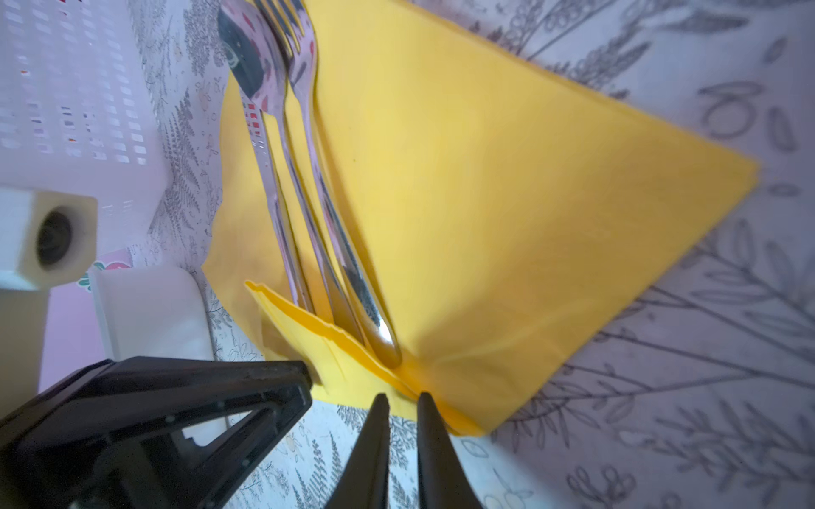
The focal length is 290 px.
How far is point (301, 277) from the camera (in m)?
0.144
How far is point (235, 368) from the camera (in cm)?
12.7
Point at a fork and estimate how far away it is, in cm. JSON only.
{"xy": [293, 29], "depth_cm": 11.9}
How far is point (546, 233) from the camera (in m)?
0.069
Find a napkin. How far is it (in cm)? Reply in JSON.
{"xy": [522, 198], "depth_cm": 7.1}
